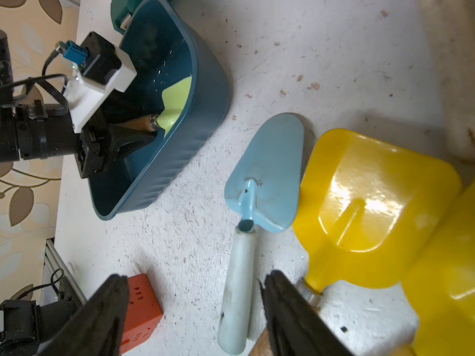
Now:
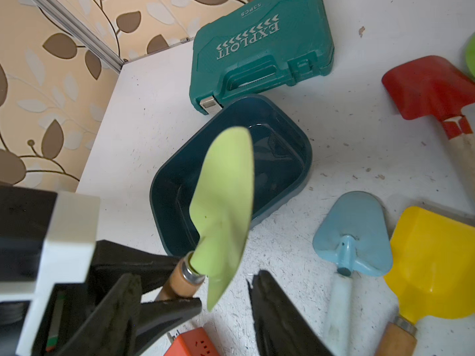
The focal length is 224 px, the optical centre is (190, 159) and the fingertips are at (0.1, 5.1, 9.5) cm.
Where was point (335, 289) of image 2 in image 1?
[234, 246]
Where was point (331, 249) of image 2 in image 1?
[234, 197]
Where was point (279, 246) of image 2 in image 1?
[202, 193]
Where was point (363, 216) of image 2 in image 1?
[277, 151]
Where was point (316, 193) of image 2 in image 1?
[239, 123]
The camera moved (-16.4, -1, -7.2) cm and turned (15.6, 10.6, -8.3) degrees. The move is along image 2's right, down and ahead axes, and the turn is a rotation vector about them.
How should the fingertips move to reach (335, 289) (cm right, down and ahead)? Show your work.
Match in image 1: (234, 246)
Lens distortion: small
With the camera's turn undone = (234, 246) rotated by (-15.6, -10.6, 8.3) degrees = (176, 328)
Disparity in x = 176 − 335 = -159 px
Pixels from centre = 176 − 190 = -14 px
Depth = (focal length × move right − pixels from centre × move ahead) / disparity = (224 × (-16.4) − (-14) × (-7.2)) / (-159) = (-3673.6 − 100.8) / (-159) = -3774.4 / (-159) = 23.7 cm
Right of the camera ≈ 15.4 cm
Down from the camera ≈ 12.9 cm
Offset = (right, down, depth) − fingertips = (15.4, 12.9, 23.7) − (0.1, 5.1, 9.5) = (15.3, 7.8, 14.2) cm
Between the fingers? no
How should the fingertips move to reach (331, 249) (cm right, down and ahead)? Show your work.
Match in image 1: (234, 197)
Lens distortion: small
With the camera's turn undone = (234, 197) rotated by (-15.6, -10.6, 8.3) degrees = (183, 267)
Disparity in x = 183 − 331 = -148 px
Pixels from centre = 183 − 190 = -7 px
Depth = (focal length × move right − pixels from centre × move ahead) / disparity = (224 × (-16.4) − (-7) × (-7.2)) / (-148) = (-3673.6 − 50.4) / (-148) = -3724 / (-148) = 25.2 cm
Right of the camera ≈ 16.0 cm
Down from the camera ≈ 9.4 cm
Offset = (right, down, depth) − fingertips = (16.0, 9.4, 25.2) − (0.1, 5.1, 9.5) = (15.9, 4.3, 15.7) cm
Between the fingers? no
